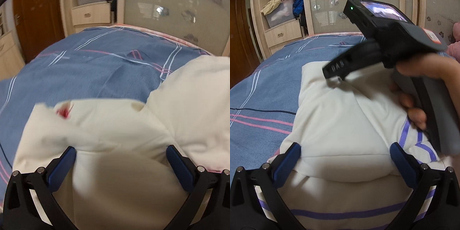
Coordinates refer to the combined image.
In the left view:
Input: how far away is the surface at (x=168, y=69) from the surface at (x=200, y=192)
Use mm. Return JSON.
Output: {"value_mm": 273}
Input: The surface at (x=89, y=85) and the surface at (x=168, y=69): which of them is farther from the lens? Return JSON.
Output: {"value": "surface at (x=168, y=69)"}
Input: What depth does the camera see the surface at (x=200, y=192) at (mm)? Return JSON.
Output: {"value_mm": 36}
Input: Find the distance between the surface at (x=45, y=45) and the surface at (x=107, y=81). Use mm. Return JSON.
Output: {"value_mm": 1652}
Input: Which is at a greater distance from the camera, the surface at (x=147, y=195) or the surface at (x=45, y=45)? Return JSON.
Output: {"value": "surface at (x=45, y=45)"}
Input: Give me the direct distance from the surface at (x=147, y=195) to the surface at (x=148, y=45). Use mm. Return JSON.
Output: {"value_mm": 427}
Input: Could you estimate how far the surface at (x=148, y=45) is from the camera (mm)? Return JSON.
Output: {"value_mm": 330}
Input: If I'm looking through this camera, how far away is the surface at (x=107, y=81) (mm)? Return JSON.
Output: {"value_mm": 210}
